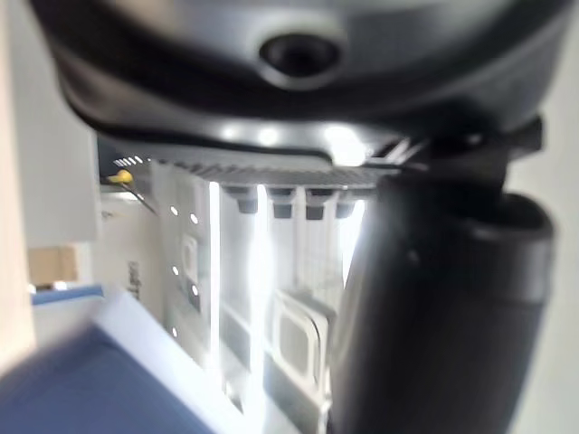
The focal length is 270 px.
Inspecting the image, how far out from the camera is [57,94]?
1012 millimetres

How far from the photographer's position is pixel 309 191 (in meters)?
0.10

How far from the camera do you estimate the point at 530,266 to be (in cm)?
4.2

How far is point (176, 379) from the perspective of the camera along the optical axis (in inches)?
5.00

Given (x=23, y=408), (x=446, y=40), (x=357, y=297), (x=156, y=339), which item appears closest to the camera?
(x=446, y=40)

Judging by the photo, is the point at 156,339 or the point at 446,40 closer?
the point at 446,40

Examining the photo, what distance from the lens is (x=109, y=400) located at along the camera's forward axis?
0.10m

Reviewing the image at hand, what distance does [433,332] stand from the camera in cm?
4.9

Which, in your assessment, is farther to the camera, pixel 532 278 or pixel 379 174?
pixel 379 174

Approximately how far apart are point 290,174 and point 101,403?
11.1 cm

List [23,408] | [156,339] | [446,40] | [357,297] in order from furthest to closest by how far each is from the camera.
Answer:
[156,339]
[23,408]
[357,297]
[446,40]

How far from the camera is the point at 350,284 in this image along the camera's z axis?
0.06 m

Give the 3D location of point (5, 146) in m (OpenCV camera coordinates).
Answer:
(-0.446, -0.134, 0.395)

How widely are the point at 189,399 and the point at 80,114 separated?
126 millimetres

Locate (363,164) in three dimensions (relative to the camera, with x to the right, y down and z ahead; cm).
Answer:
(1.4, -1.6, 6.1)

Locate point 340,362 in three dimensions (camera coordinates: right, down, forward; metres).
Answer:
(0.010, 0.033, 0.069)

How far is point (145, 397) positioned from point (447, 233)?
127mm

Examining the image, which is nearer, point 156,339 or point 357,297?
point 357,297

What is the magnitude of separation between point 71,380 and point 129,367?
0.02 m

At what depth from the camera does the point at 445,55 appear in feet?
0.13

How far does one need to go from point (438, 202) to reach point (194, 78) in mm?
47

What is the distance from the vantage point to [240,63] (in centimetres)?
4.2
